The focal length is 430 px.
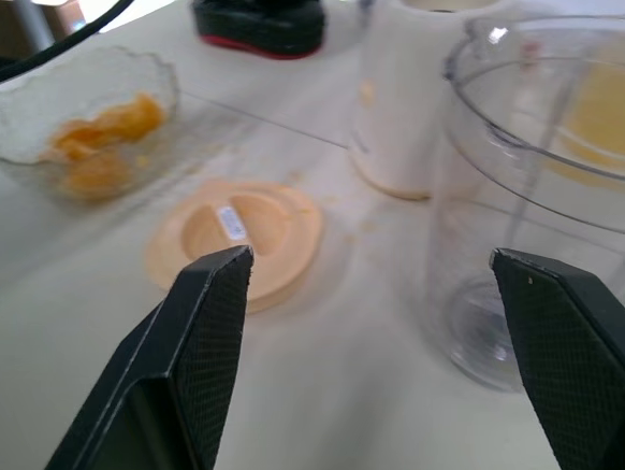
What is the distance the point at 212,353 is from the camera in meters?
0.071

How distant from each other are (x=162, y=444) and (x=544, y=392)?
66 millimetres

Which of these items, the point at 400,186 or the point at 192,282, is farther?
the point at 400,186

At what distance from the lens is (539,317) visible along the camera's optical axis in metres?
0.079

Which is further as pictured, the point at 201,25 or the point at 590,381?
the point at 201,25

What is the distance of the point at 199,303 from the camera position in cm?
6.8

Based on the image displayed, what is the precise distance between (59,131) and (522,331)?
1.512 feet

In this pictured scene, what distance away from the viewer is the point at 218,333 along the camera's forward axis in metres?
0.075

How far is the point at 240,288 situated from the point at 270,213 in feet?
0.836

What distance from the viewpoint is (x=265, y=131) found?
0.469 m

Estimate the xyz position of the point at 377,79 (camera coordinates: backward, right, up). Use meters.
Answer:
(-0.340, 0.052, 0.125)

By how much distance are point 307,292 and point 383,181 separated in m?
0.133

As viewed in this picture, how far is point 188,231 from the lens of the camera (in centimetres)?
32.9

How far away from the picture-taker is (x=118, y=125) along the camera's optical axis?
432 mm

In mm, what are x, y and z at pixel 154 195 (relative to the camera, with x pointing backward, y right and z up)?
(-394, -148, 37)

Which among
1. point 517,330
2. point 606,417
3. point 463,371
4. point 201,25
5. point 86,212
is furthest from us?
point 201,25

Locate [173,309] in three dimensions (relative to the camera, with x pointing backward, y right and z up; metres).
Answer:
(-0.067, -0.022, -0.012)

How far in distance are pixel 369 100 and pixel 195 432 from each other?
1.086 ft

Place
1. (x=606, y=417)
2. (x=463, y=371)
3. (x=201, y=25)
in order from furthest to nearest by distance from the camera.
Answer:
(x=201, y=25) > (x=463, y=371) > (x=606, y=417)

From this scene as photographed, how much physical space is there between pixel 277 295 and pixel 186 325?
243mm

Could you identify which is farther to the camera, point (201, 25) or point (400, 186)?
point (201, 25)

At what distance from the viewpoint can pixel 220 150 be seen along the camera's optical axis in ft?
1.465

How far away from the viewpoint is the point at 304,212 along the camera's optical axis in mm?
346
